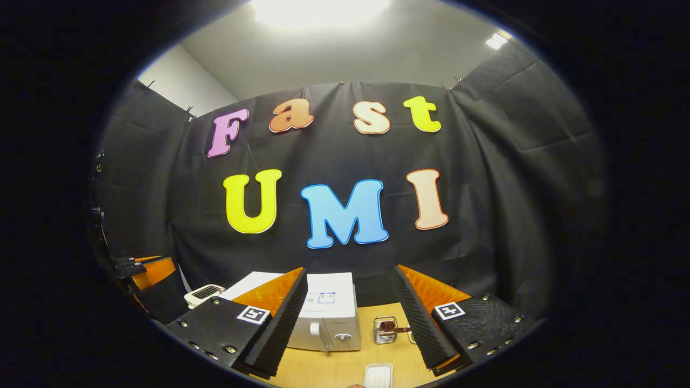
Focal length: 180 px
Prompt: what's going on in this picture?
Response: it's a fisheye view of a gripper with orange and black jaws over a wooden-looking table with a white boxy object on it, in front of a black curtain with colorful letters.

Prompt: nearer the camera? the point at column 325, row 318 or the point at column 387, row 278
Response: the point at column 325, row 318

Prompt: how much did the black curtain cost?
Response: i can't tell the curtain's price from a photo.

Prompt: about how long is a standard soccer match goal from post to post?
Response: about 7.3 meters (24 feet)

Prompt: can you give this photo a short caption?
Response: a gripper's view of a tabletop and a black backdrop with bright letters.

